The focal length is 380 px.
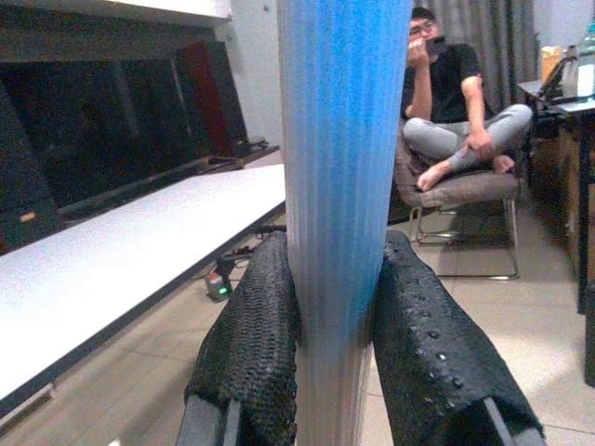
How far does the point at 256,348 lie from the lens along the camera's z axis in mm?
58

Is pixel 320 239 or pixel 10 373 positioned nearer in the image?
pixel 320 239

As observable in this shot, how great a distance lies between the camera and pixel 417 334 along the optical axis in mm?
63

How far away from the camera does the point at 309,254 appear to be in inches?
2.95

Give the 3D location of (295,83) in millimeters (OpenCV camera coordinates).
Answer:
(-1, -23, 62)

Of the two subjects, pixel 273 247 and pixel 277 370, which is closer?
pixel 277 370

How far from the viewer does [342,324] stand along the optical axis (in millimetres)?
79

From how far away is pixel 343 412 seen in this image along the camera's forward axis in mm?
99

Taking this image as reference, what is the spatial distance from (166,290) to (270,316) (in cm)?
58.9

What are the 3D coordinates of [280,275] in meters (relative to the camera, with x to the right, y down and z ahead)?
(-0.005, 0.011, 0.080)

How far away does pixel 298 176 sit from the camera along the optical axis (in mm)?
69

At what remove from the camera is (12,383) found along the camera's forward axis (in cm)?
43.4

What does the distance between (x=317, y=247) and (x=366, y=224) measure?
0.010 m

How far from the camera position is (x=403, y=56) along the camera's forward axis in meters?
0.063

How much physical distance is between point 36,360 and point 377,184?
1.841 feet
